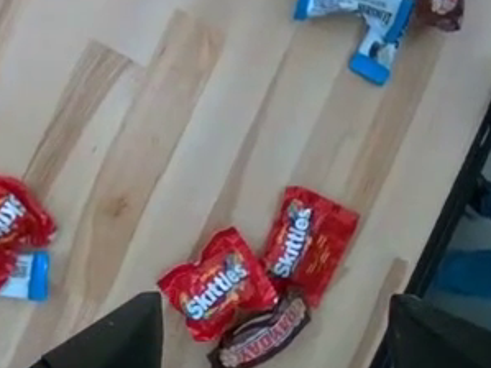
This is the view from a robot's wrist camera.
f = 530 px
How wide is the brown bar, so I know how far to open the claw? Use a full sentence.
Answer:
From the image, the width of the brown bar is estimated at 3 centimeters.
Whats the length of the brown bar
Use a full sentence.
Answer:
Along its longest axis, the brown bar measures 9 centimeters.
